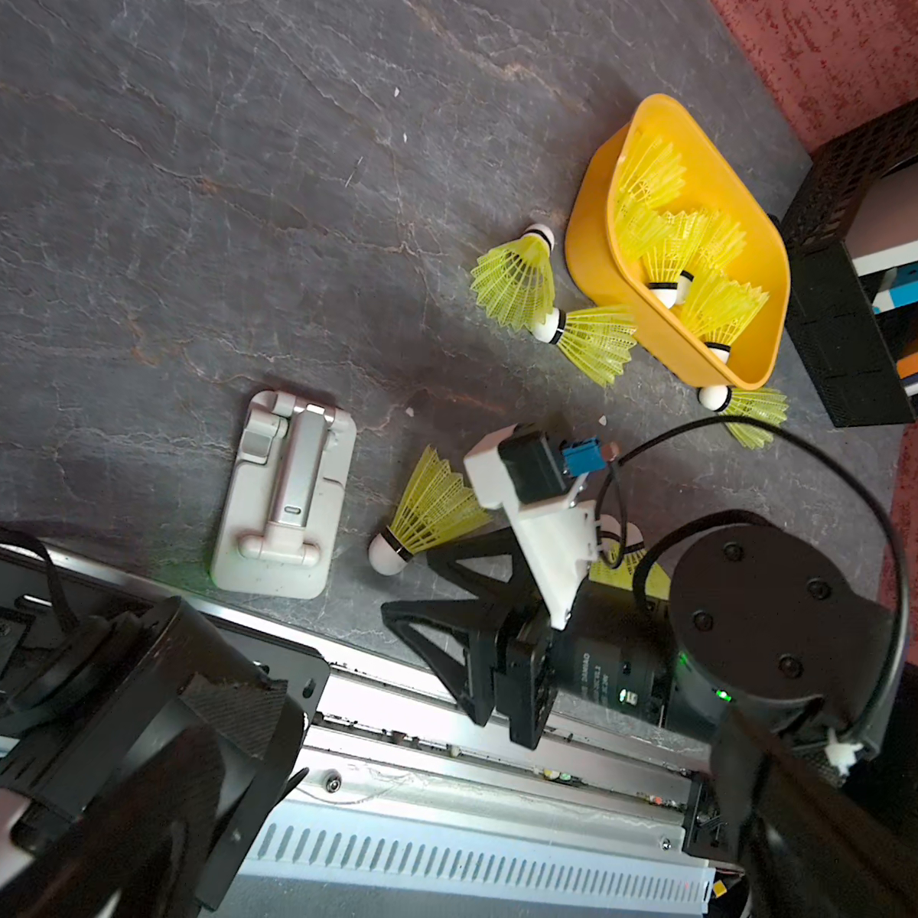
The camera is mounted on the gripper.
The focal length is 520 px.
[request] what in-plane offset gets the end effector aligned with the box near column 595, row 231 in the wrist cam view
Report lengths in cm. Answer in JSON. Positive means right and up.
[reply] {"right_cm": 9.8, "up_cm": 5.3}
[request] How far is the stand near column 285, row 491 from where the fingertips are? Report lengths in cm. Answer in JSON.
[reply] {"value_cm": 22.6}
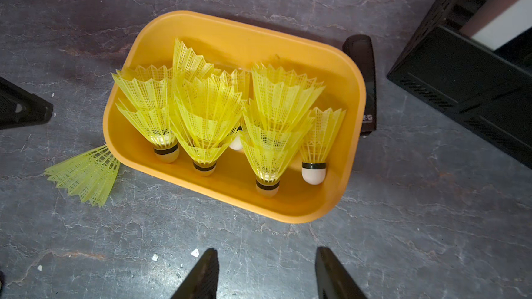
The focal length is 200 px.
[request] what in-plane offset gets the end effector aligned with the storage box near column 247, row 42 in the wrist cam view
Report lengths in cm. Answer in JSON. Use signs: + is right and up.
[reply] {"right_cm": -2.3, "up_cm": 8.2}
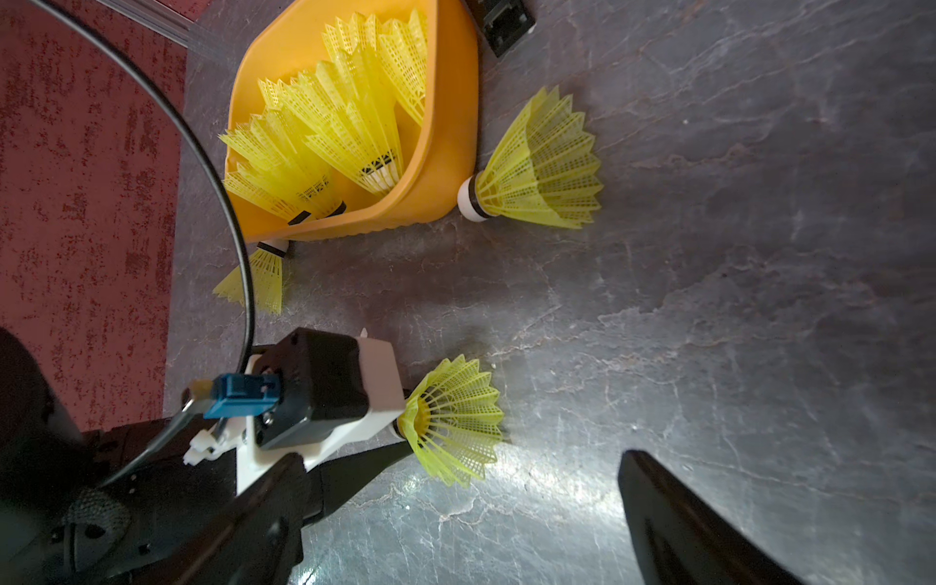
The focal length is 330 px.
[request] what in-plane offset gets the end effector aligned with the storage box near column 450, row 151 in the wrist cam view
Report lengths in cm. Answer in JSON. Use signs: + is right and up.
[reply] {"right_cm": -0.8, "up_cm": 6.8}
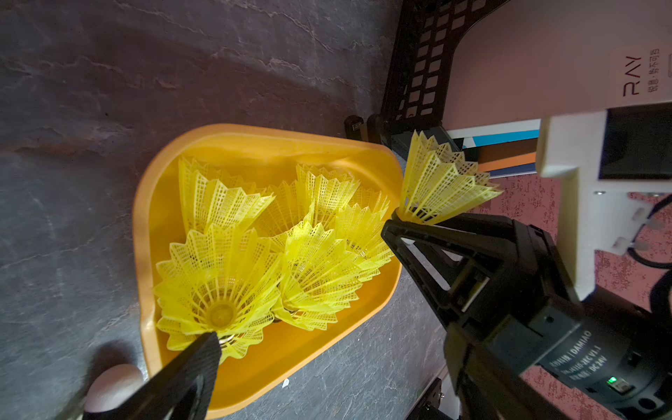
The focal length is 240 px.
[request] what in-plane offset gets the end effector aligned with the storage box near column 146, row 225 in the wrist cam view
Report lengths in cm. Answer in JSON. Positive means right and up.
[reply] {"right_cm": -8.6, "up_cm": 3.3}
